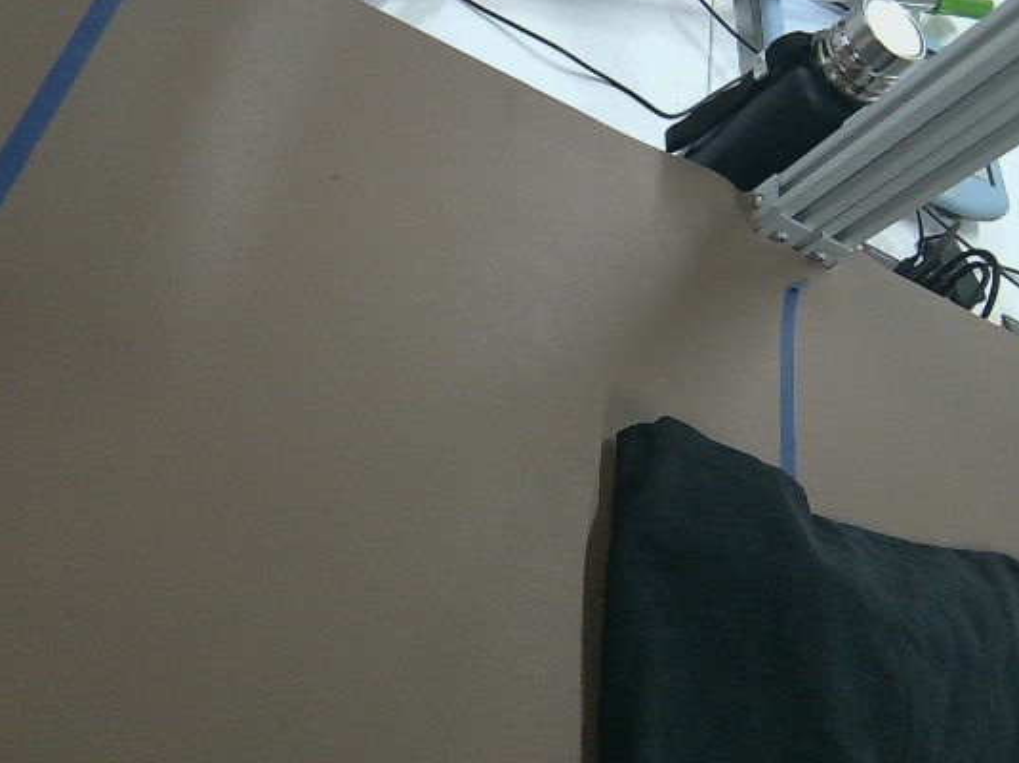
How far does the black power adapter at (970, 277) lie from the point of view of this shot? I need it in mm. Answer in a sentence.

It's about 824 millimetres away.

